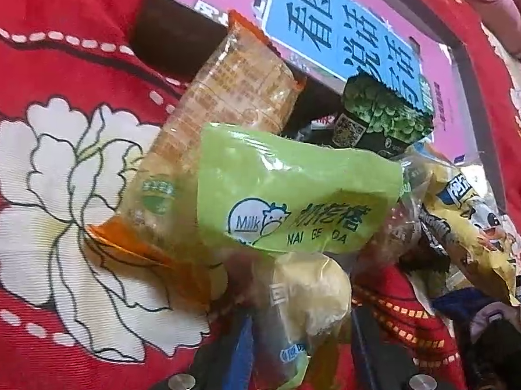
deeper of the dark green packet and the green milk-snack bag at x=270, y=192 - The dark green packet.
distance between the green milk-snack bag at x=270, y=192 and the dark green packet at x=377, y=122 - 3 inches.
